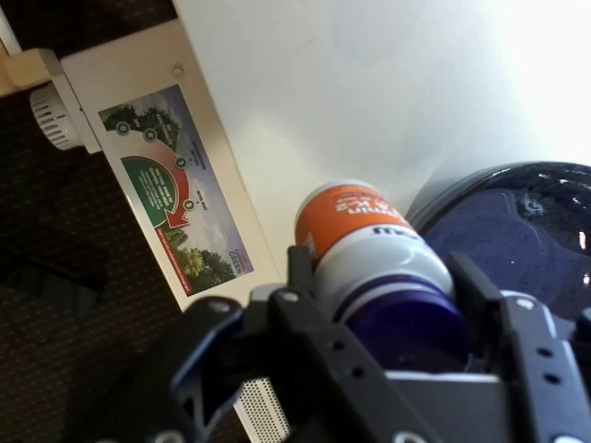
**Say how far the dark blue bowl at (553, 240) is from the surface at (420, 198). Use a full sentence.**
In the real scene, the dark blue bowl at (553, 240) and the surface at (420, 198) are separated by 0.089 meters, point to point.

**Report the depth value at the radiator at (252, 203). Use a full sentence.**
The depth of the radiator at (252, 203) is 0.280 meters.

**Tell me how far it is between the radiator at (252, 203) and the surface at (5, 329). Use a full sentence.**
The direct distance between the radiator at (252, 203) and the surface at (5, 329) works out to 1.065 meters.

**From where the camera is, is the surface at (269, 172) the more distant one compared to the bottle at (352, 216)?**
Yes

